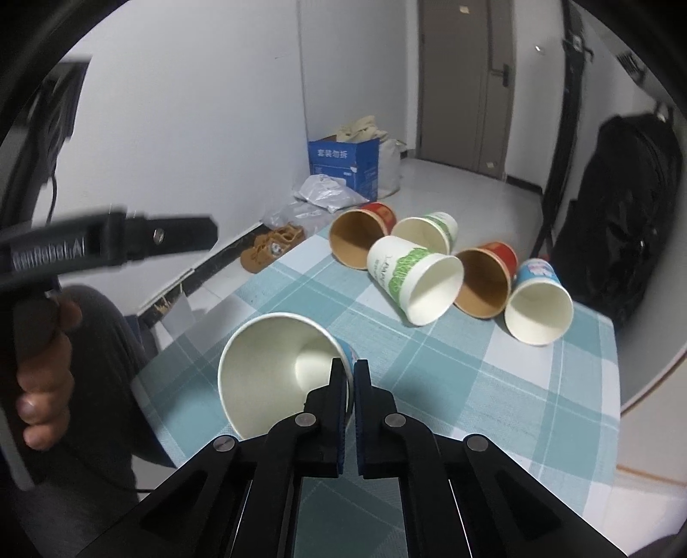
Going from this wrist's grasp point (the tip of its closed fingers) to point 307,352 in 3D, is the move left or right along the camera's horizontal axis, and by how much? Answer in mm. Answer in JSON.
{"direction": "left", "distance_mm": 27}

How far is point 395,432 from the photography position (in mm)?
74

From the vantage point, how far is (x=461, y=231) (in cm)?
120.2

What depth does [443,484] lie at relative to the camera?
0.051 m

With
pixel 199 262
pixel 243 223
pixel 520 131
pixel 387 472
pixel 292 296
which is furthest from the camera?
pixel 520 131

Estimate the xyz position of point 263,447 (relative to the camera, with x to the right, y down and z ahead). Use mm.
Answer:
(-25, 44, 66)

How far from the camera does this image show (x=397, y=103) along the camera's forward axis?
173.6 centimetres

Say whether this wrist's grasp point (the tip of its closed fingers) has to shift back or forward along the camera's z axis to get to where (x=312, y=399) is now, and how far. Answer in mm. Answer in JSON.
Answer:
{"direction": "back", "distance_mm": 35}

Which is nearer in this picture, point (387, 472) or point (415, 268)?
point (387, 472)

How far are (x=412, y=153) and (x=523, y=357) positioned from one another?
98.52 inches

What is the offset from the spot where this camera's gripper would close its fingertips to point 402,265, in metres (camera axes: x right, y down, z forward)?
(0.044, -0.065, 0.096)

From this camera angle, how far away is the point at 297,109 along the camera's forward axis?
3.262ft

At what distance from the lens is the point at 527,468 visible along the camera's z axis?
13.2 cm

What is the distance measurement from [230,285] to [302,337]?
904 mm

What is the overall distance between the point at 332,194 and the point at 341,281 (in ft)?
3.055

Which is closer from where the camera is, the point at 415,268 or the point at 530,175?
the point at 415,268

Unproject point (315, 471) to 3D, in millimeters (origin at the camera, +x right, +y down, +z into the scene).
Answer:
(-10, 52, 66)

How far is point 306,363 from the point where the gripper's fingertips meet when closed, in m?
0.038

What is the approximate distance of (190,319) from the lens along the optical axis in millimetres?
701

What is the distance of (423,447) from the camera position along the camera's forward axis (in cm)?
6.6

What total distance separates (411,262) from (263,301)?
154 millimetres

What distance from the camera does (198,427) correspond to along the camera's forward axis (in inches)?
6.49

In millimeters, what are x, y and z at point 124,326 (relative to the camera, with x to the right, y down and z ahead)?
(-256, 33, 217)

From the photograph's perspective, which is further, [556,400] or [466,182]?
[466,182]

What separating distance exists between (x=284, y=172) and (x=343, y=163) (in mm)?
280

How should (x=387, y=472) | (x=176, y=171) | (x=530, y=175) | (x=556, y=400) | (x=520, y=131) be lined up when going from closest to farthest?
(x=387, y=472), (x=556, y=400), (x=176, y=171), (x=520, y=131), (x=530, y=175)

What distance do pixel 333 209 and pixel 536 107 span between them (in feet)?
6.330
